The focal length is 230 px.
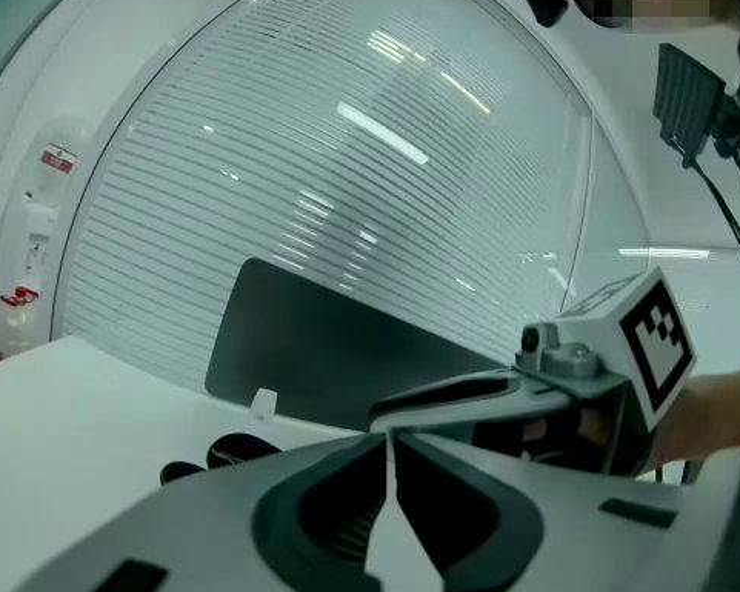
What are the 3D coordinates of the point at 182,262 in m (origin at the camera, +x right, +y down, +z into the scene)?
(-0.297, -0.060, 0.321)

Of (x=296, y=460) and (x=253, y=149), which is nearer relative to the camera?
(x=296, y=460)

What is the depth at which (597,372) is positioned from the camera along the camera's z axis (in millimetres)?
78

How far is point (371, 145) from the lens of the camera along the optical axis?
1.339ft

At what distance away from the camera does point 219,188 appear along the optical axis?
334mm

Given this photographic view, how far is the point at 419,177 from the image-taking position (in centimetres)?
44.1

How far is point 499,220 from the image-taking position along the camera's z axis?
1.679 feet

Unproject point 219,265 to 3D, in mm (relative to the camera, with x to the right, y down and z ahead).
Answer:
(-237, -52, 338)

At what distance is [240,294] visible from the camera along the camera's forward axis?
331mm

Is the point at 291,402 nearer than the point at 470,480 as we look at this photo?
No

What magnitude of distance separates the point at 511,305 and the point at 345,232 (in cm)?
44.5

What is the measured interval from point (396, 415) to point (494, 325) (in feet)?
1.660

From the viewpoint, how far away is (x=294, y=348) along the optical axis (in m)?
0.358

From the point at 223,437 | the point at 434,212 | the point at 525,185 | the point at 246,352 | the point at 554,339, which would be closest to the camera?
the point at 554,339

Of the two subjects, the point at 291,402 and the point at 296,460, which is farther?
the point at 291,402

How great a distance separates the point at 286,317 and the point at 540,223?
70.3 centimetres

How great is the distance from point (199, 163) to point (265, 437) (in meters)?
0.449

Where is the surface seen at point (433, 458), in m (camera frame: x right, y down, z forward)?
(0.022, 0.059, 0.070)

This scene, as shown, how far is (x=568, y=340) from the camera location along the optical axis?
0.350ft

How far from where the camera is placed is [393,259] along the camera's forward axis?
1.406 feet

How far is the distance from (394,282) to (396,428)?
34.5cm

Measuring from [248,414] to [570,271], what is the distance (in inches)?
38.01

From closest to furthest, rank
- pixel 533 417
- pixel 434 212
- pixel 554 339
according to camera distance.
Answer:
pixel 533 417
pixel 554 339
pixel 434 212
